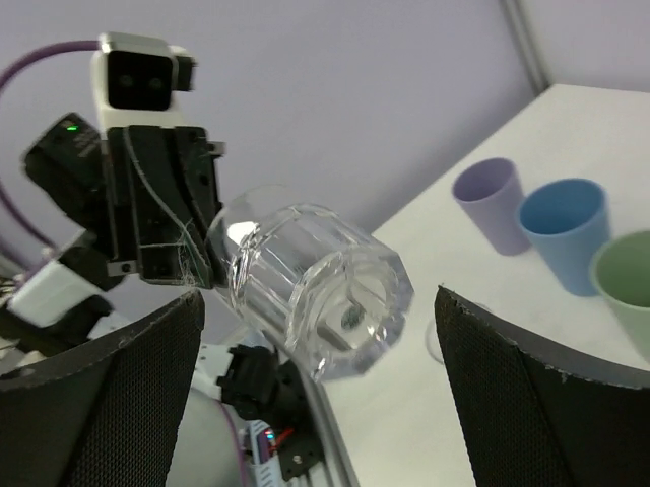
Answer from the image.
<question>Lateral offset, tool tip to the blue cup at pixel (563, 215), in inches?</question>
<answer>Around 11.4 in to the right.</answer>
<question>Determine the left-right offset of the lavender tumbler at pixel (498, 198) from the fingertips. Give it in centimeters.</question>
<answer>Close to 22.5 cm to the right.</answer>
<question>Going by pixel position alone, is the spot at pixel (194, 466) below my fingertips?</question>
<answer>Yes.</answer>
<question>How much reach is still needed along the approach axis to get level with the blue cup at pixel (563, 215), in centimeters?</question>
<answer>That'd be 24.8 cm.</answer>
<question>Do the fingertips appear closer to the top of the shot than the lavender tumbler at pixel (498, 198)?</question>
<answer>No.</answer>
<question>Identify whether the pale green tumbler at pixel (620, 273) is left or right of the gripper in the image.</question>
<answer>Easy: right.</answer>
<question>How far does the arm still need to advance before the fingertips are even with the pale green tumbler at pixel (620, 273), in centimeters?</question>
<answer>Close to 13.6 cm.</answer>
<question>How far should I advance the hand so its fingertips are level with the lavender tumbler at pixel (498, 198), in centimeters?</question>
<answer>The lavender tumbler at pixel (498, 198) is 28.6 cm ahead.</answer>
